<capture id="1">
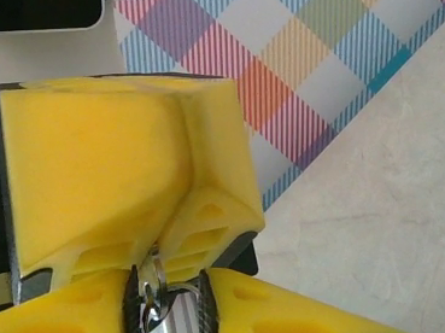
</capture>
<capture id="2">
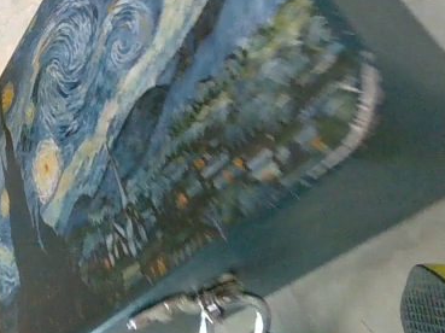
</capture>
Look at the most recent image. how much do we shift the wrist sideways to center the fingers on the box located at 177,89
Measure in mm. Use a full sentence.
With respect to the gripper tips, the lateral displacement of the box located at 177,89 is 3 millimeters right.
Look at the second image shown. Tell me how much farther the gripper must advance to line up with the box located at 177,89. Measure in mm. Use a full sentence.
The box located at 177,89 lies ahead of the gripper tips, along the gripper axis, by 42 millimeters.
